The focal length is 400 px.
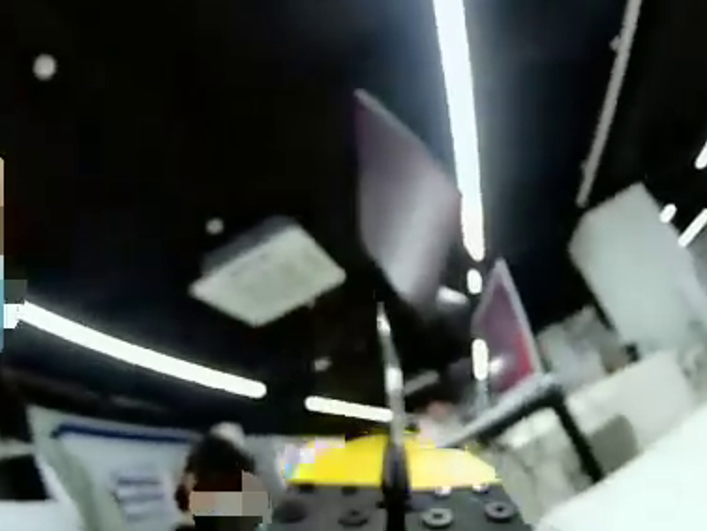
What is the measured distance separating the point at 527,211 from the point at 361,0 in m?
3.167

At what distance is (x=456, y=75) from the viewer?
2047 millimetres

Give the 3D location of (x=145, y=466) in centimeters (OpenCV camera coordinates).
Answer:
(-270.9, 249.1, 409.1)

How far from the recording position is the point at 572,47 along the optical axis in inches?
93.15

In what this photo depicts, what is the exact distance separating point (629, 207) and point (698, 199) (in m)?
1.134

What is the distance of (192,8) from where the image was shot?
5.013ft

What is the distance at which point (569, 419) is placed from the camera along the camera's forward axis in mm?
752

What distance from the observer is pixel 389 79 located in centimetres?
225.4

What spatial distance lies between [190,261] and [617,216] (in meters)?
4.649

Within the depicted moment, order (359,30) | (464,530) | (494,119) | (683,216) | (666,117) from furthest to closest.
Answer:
(683,216)
(666,117)
(494,119)
(359,30)
(464,530)

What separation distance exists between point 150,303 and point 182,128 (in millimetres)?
1684

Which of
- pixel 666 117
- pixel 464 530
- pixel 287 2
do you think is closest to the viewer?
pixel 464 530

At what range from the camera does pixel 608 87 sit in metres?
2.603

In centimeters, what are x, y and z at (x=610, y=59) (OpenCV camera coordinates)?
(207.3, -174.5, 247.5)

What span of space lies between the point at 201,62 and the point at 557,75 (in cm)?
257.0

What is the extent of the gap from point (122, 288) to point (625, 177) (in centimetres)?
558.4

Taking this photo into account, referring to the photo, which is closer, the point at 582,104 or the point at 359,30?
the point at 359,30

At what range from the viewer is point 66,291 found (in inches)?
102.29

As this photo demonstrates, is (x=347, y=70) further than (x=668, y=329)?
No

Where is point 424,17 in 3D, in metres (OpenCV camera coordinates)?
(0.370, -1.427, 1.949)

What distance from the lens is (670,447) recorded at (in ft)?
1.215

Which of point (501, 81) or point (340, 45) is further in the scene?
point (501, 81)

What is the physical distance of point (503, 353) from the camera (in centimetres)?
82.7
